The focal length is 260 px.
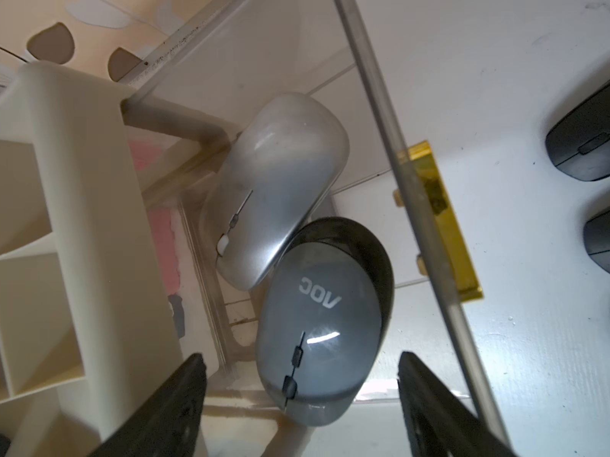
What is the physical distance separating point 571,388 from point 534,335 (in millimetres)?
48

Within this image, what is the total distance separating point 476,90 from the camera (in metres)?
0.247

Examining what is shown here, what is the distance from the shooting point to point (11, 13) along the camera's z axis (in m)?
0.324

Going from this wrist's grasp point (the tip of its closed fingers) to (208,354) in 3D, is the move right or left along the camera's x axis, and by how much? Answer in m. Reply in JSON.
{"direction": "left", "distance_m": 0.115}

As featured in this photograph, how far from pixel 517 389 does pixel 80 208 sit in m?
0.364

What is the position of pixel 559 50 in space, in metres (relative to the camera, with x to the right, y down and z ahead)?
(0.214, -0.141, 0.221)

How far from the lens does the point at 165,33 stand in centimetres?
39.5

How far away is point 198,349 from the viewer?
1.042ft

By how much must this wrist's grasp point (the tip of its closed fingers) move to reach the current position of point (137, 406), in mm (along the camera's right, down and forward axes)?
(-65, 17, 6)

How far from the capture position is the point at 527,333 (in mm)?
247

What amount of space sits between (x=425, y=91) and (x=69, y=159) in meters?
0.292

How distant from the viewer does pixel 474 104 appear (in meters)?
0.248

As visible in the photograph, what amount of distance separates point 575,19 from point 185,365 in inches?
14.04

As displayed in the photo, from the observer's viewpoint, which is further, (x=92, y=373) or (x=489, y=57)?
(x=489, y=57)

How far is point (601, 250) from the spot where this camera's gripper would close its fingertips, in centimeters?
26.6

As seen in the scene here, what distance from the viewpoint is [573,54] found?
218 mm

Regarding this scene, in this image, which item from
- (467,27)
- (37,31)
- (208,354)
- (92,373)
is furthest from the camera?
(37,31)

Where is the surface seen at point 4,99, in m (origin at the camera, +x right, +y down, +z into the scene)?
(-0.129, -0.051, 0.105)

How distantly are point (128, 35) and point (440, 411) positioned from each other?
0.551m

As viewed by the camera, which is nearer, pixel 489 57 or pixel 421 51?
pixel 489 57

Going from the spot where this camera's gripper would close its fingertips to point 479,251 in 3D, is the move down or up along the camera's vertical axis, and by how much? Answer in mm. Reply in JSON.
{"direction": "up", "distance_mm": 29}

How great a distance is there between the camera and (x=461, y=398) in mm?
265

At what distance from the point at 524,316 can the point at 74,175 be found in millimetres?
345

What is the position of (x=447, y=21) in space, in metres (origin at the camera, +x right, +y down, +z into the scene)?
(0.138, -0.189, 0.252)

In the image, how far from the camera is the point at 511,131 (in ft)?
0.783

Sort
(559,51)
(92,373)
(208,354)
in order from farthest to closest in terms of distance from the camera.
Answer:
(208,354) > (559,51) > (92,373)

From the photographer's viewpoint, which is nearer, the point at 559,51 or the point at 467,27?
the point at 559,51
